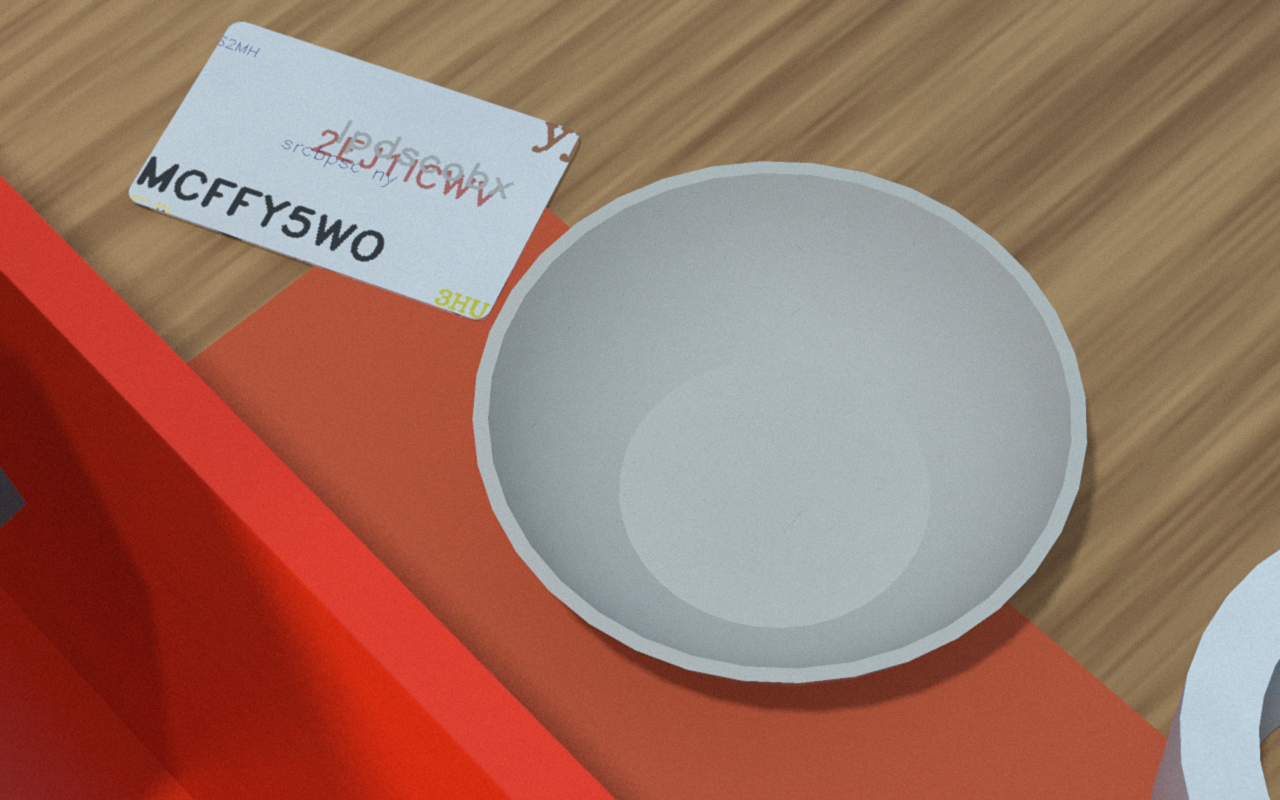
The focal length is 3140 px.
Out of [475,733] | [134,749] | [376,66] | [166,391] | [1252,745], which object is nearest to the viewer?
[475,733]

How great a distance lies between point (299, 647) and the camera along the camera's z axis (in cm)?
46.5

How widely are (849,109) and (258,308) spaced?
0.455 feet

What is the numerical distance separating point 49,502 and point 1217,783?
0.21 m

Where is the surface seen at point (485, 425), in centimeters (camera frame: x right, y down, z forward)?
(-3.0, 0.5, 61.2)

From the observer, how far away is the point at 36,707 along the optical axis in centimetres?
61.7

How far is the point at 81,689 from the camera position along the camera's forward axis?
2.030 ft

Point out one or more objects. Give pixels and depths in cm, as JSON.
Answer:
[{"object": "bowl", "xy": [779, 422], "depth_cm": 64.9}]

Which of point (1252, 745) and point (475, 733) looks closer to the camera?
point (475, 733)

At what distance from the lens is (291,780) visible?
0.53m

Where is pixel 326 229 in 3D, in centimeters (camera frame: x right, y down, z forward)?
(-6.8, -3.7, 68.0)

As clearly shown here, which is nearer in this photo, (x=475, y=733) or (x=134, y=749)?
(x=475, y=733)

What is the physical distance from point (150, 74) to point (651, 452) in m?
0.15

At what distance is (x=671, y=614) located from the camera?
62.1cm

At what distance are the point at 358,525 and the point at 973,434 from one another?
12.7 centimetres

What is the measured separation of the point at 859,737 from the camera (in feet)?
2.02

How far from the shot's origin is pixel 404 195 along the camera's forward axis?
2.246 feet

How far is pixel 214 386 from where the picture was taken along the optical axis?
0.66 meters
